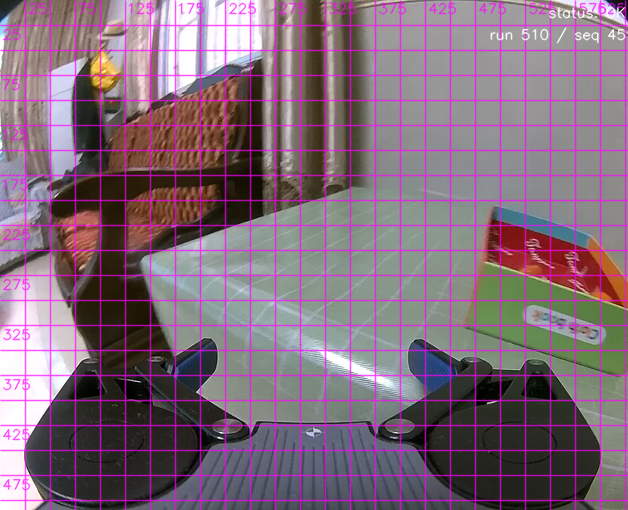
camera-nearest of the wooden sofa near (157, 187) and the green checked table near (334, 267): the green checked table
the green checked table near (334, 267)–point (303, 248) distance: 2 inches
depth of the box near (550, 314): 6 inches
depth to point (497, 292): 7 inches
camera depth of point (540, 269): 10 inches
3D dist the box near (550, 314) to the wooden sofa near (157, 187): 26 inches
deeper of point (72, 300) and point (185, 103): point (185, 103)
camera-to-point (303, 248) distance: 13 inches
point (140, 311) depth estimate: 24 inches
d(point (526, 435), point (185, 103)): 48 inches
